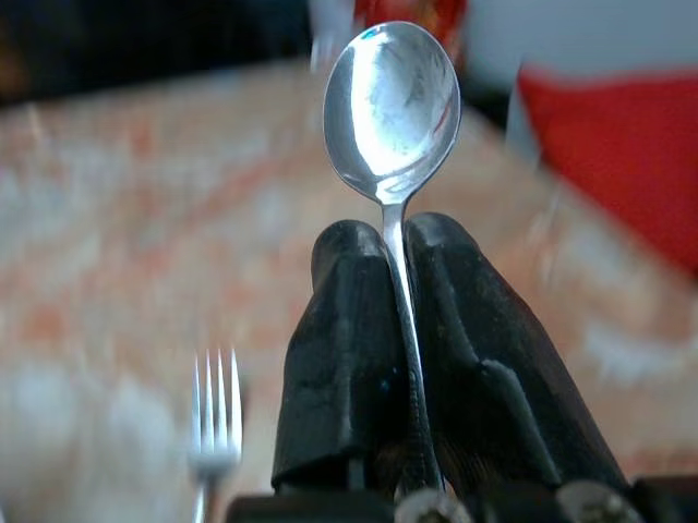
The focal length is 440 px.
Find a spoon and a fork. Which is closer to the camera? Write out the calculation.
Spoon: pixel (390, 95), depth ~ 11.5 cm
Fork: pixel (216, 433), depth ~ 19.0 cm
Comparison: 11.5 < 19.0
Closer to the camera: spoon
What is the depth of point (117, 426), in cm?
20.3
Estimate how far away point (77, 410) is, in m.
0.213
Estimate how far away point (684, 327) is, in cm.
21.4
